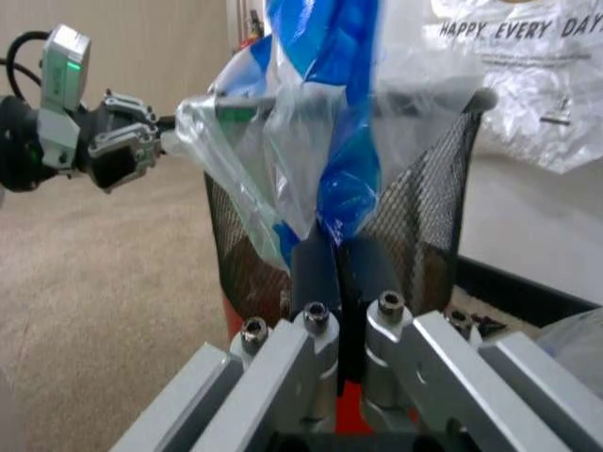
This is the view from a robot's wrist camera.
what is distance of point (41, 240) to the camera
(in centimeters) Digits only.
88.5
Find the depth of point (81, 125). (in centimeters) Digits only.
28.7
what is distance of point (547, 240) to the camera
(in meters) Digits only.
0.426
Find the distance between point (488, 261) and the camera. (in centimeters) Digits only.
50.0
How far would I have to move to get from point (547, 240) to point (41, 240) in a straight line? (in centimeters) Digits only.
119.2
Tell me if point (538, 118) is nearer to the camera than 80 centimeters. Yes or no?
Yes.
